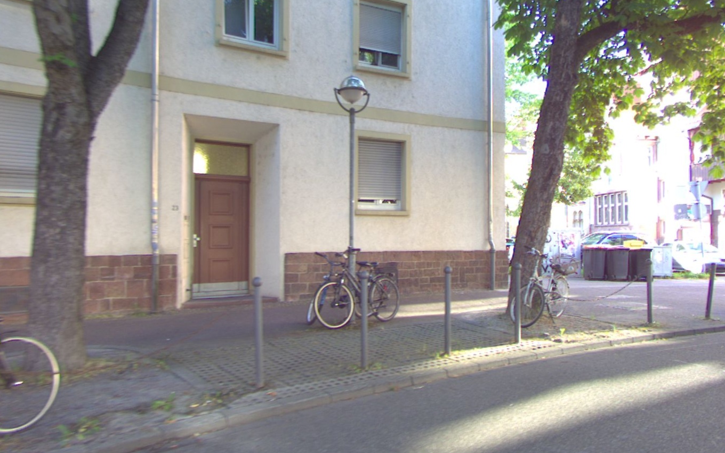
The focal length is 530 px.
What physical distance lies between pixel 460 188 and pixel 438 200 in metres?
0.67

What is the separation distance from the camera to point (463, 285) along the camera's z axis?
1253 centimetres

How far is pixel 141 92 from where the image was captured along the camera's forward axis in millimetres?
9016

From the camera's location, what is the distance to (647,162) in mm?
42491

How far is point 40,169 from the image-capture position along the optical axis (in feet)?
16.8

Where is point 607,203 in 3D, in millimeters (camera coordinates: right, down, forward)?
(20834, -1846, 45548)

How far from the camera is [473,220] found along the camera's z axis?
41.9 feet

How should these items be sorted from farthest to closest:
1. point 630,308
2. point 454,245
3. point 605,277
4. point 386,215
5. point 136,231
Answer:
point 605,277 > point 454,245 > point 386,215 > point 630,308 > point 136,231

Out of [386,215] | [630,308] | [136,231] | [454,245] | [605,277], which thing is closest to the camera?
[136,231]

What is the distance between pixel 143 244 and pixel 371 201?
4.89 metres

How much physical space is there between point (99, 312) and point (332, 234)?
4.62 metres

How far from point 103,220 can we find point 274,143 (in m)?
3.51

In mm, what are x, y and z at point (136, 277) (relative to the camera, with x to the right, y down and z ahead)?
(-3824, 839, 8861)

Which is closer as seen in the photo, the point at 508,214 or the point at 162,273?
the point at 162,273

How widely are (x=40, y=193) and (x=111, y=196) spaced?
12.3ft

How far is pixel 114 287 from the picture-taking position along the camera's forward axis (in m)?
8.65

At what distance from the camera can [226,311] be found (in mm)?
9025

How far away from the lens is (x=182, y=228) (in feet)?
30.9

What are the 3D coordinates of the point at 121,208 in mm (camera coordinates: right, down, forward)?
(-4049, -302, 8799)

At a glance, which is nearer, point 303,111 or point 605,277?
point 303,111

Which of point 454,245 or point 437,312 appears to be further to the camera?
point 454,245

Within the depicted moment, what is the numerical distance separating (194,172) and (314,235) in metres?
2.64

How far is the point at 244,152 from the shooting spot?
1137 centimetres
